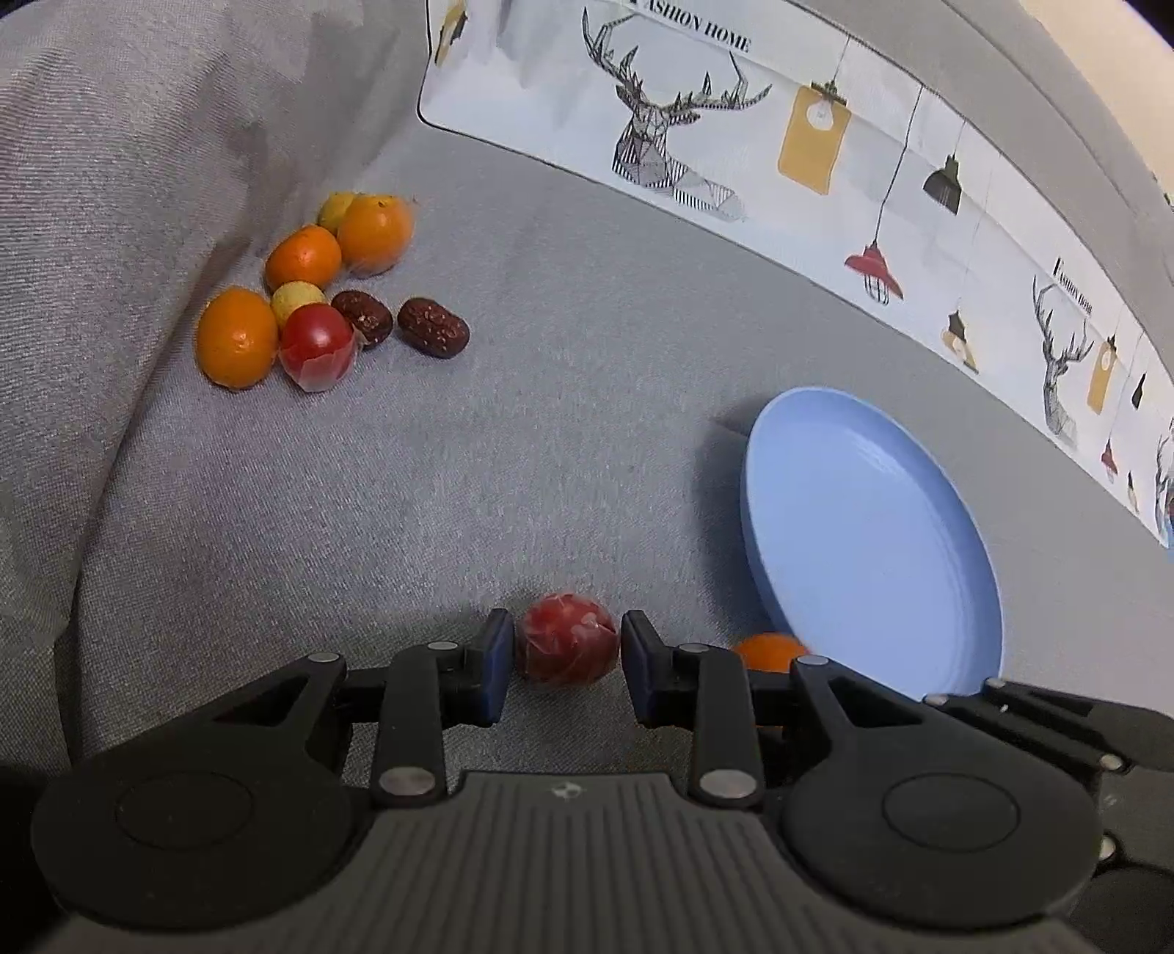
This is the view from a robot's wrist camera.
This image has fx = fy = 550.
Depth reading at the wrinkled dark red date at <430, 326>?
21.6 cm
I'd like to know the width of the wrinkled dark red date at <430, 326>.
2.1 cm
